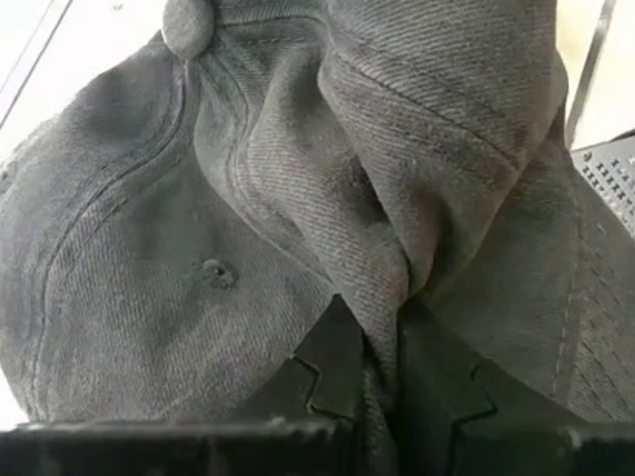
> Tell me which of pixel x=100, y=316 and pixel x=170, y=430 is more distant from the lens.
pixel x=100, y=316
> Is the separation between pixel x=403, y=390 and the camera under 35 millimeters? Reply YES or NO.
NO
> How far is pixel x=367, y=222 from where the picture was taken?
approx. 101 millimeters
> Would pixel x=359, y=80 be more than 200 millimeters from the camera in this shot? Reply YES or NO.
NO
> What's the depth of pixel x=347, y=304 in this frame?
approx. 95 millimeters
